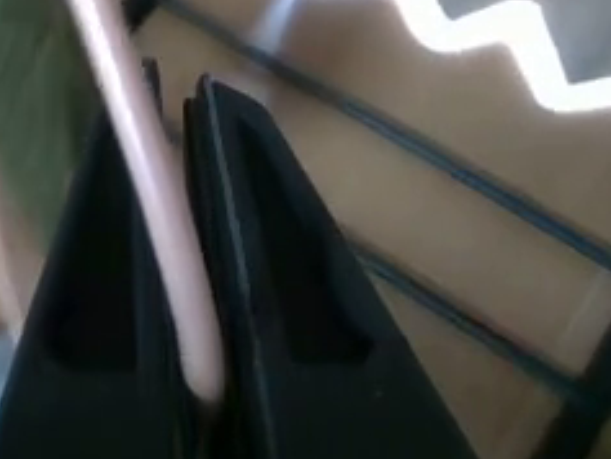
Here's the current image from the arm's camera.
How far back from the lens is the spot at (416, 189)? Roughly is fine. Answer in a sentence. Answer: The range from the camera to the spot at (416, 189) is 1.06 meters.
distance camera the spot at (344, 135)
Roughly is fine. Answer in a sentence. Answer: The picture puts the spot at (344, 135) at a depth of 1.07 meters.
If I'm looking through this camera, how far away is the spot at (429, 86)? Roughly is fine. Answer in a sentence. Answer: Judging by eye, the spot at (429, 86) is 1.09 meters from the camera.
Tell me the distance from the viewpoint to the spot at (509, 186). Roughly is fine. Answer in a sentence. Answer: The distance between the lens and the spot at (509, 186) is 1.07 meters.
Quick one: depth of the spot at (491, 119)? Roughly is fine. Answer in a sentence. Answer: Relative to the camera, the spot at (491, 119) sits at a depth of 1.09 meters.
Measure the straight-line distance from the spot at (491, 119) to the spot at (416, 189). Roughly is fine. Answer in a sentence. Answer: Taking depth into account, the spot at (491, 119) and the spot at (416, 189) are 0.13 meters apart.
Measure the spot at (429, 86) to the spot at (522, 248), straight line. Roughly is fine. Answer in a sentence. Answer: The actual distance between the spot at (429, 86) and the spot at (522, 248) is close to 0.22 meters.
